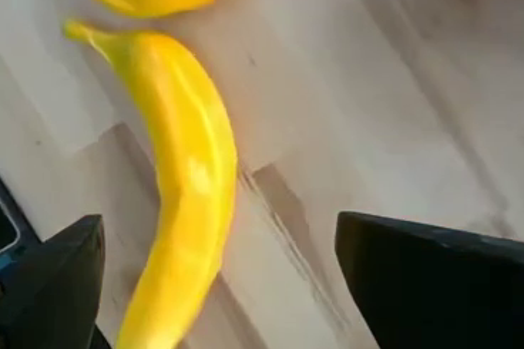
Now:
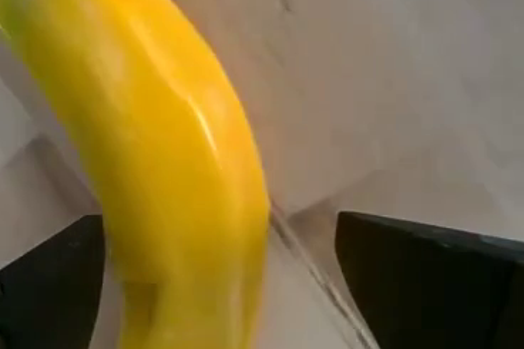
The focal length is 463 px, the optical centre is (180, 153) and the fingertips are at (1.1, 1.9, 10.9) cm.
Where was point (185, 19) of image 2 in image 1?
[201, 67]
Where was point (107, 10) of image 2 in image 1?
[164, 58]
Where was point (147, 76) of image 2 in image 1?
[183, 101]
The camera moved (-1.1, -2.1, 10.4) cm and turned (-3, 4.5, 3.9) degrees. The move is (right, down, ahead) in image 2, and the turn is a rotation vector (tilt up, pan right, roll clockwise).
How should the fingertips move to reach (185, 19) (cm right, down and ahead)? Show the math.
In image 1: (201, 67)
Lens distortion: small
Corrected for the turn = (201, 67) rotated by (3, -4.5, -3.9) degrees = (158, 42)
Parallax in x = 158 - 185 = -27 px
Pixels from centre = 158 - 180 = -22 px
Depth = (focal length · move right - pixels from centre · move ahead) / parallax = (463 · (-1.1) - (-22) · 10.4) / (-27) = (-509.3 - (-228.8)) / (-27) = -280.5 / (-27) = 10.4 cm
Right of the camera = (x - centre x) · depth / focal length = (185 - 180) · 10.4 / 463 = 0.1 cm
Down from the camera = (y - centre y) · depth / focal length = (19 - 153) · 10.4 / 463 = -3.0 cm
Offset = (right, down, depth) - fingertips = (0.1, -3.0, 10.4) - (1.1, 1.9, 10.9) = (-1.0, -4.9, -0.5) cm
Would the fingertips close on that exact spot? no
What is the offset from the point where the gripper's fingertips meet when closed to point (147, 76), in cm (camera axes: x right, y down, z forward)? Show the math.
In image 1: (183, 101)
Lens distortion: small
Corrected for the turn = (183, 101) rotated by (3, -4.5, -3.9) degrees = (142, 77)
Parallax in x = 142 - 147 = -5 px, too small to triangulate
Depth by eye ≈ 9.2 cm
Right of the camera = (x - centre x) · depth / focal length = (147 - 180) · 9.2 / 463 = -0.7 cm
Down from the camera = (y - centre y) · depth / focal length = (76 - 153) · 9.2 / 463 = -1.5 cm
Offset = (right, down, depth) - fingertips = (-0.7, -1.5, 9.2) - (1.1, 1.9, 10.9) = (-1.8, -3.4, -1.7) cm
Would the fingertips close on that exact spot? no
